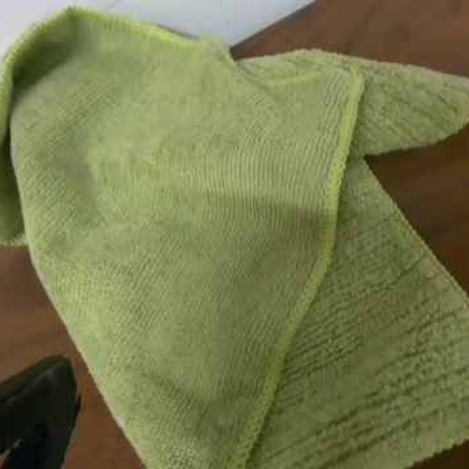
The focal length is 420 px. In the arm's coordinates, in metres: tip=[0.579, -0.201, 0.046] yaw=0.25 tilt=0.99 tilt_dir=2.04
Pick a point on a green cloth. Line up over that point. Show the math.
Green cloth: at (270, 317)
Going straight down, the gripper lands at: (318, 415)
Offset right in the picture ≈ -0.016 m
Offset up in the picture ≈ 0.034 m
Picture right, in the arm's axes = (cos(yaw), sin(yaw)) = (cos(0.25), sin(0.25)) = (0.969, 0.247)
Picture up, in the arm's axes = (-sin(yaw), cos(yaw)) = (-0.247, 0.969)
Move = offset right * picture right + offset up * picture up = -0.016 * (0.969, 0.247) + 0.034 * (-0.247, 0.969) = (-0.024, 0.029) m
Target = tip + move = (0.579, -0.201) + (-0.024, 0.029) = (0.555, -0.172) m
Distance to move = sqrt((-0.024)^2 + 0.029^2) = 0.038 m
Lined up to begin with (within 0.02 m)? 0.038 >= 0.02, so no
